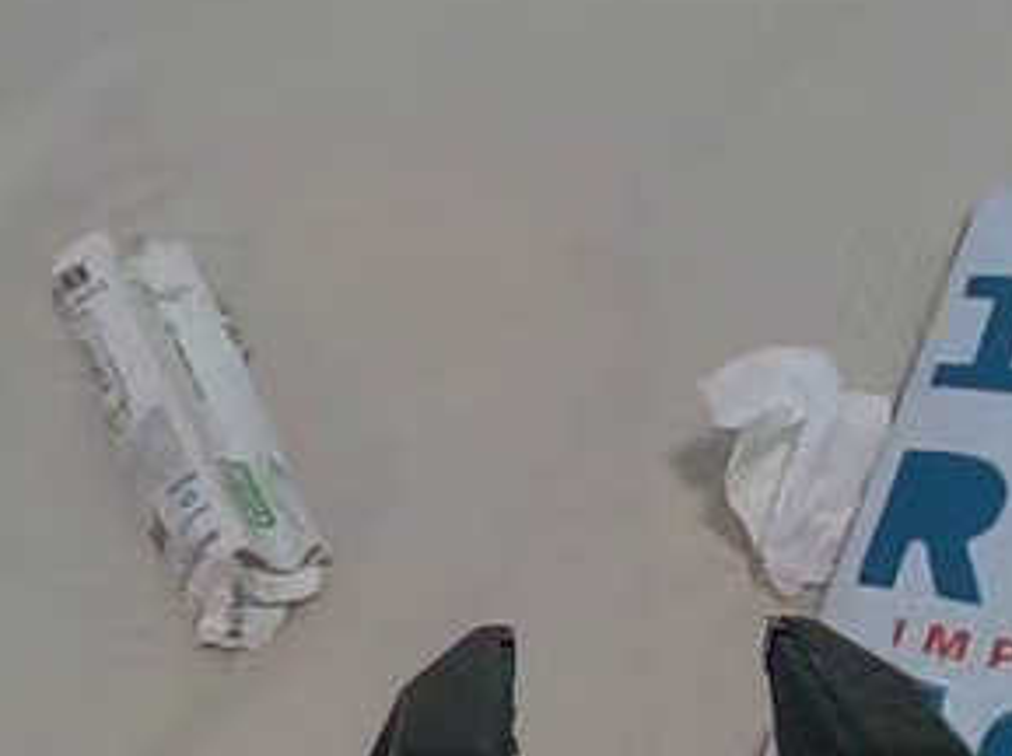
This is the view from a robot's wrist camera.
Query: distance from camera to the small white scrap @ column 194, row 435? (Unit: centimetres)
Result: Maybe 35.2cm.
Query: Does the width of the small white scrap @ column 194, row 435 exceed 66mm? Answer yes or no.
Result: no
